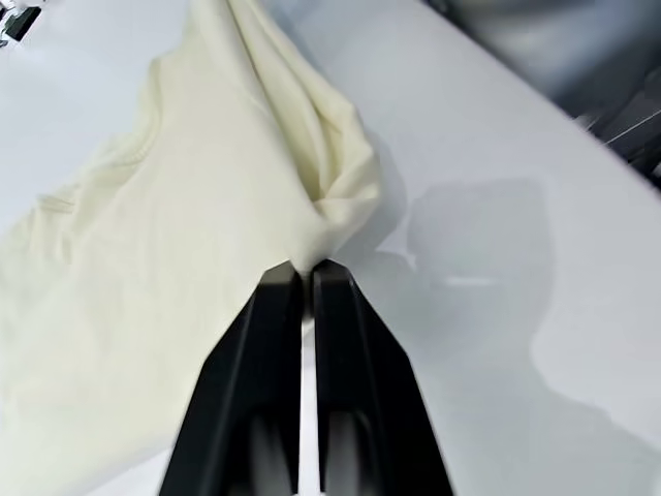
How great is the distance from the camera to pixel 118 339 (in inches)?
6.65

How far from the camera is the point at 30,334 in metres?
0.20

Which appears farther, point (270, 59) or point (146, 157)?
point (146, 157)

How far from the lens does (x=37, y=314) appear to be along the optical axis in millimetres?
206

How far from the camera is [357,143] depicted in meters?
0.13

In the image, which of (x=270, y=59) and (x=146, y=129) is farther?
(x=146, y=129)

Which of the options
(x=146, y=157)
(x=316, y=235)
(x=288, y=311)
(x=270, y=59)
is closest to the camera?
(x=288, y=311)

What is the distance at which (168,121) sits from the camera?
0.22 metres

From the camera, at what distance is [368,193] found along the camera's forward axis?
121mm

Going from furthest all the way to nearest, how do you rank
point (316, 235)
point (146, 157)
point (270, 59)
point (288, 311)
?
point (146, 157), point (270, 59), point (316, 235), point (288, 311)

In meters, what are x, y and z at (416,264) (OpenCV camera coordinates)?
(0.034, 0.001, 0.121)

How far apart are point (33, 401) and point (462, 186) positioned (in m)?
0.25

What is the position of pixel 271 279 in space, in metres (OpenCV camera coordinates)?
(-0.015, 0.004, 0.079)

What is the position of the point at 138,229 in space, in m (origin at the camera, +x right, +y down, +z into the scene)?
(-0.119, -0.020, 0.197)

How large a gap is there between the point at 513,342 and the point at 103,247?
0.763 feet

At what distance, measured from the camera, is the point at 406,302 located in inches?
4.64

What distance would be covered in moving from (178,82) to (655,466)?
11.90 inches

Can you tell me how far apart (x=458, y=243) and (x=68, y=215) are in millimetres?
270

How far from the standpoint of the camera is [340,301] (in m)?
0.07

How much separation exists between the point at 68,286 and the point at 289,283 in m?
0.20

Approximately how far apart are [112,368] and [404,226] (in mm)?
164

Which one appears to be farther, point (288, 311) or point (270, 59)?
point (270, 59)

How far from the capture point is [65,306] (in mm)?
197
